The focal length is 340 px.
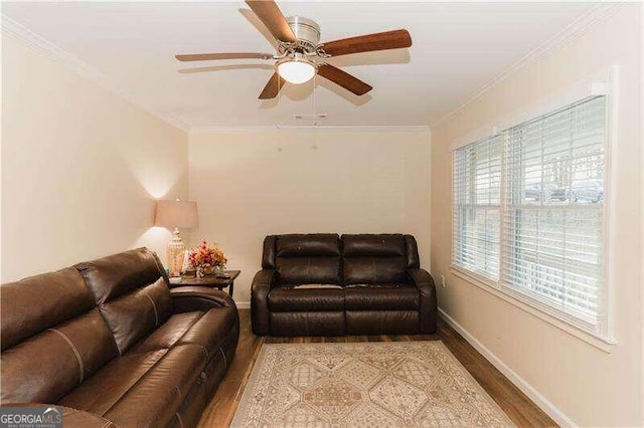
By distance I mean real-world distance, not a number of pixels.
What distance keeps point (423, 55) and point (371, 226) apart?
8.73 feet

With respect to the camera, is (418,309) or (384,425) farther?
(418,309)

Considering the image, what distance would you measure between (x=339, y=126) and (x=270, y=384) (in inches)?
127

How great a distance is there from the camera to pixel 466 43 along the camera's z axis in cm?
223

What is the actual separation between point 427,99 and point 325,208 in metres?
1.96

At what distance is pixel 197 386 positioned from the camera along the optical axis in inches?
84.3

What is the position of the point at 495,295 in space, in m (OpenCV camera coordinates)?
(1.52, 0.72, 2.96)

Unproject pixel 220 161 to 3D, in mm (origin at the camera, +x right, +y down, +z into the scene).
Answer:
(-1411, -737, 4707)

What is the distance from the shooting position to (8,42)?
199 centimetres

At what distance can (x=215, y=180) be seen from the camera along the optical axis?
4719 mm

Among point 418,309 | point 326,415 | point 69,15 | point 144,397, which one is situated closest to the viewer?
point 144,397

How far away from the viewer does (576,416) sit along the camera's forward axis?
2055mm

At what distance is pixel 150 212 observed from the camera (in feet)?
11.8

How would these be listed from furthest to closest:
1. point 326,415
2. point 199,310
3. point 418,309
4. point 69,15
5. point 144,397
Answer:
1. point 418,309
2. point 199,310
3. point 326,415
4. point 69,15
5. point 144,397

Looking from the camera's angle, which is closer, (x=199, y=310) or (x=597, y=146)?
(x=597, y=146)

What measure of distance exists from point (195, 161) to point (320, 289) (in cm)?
255

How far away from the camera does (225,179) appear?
4.72 m

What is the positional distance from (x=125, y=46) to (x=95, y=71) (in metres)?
0.58

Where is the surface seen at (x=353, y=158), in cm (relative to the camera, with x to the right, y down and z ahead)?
(44, -78, 471)

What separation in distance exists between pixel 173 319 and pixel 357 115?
2914mm

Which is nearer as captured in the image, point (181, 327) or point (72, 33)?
point (72, 33)

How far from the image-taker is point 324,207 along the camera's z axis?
4723mm

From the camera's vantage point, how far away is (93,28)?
2061mm
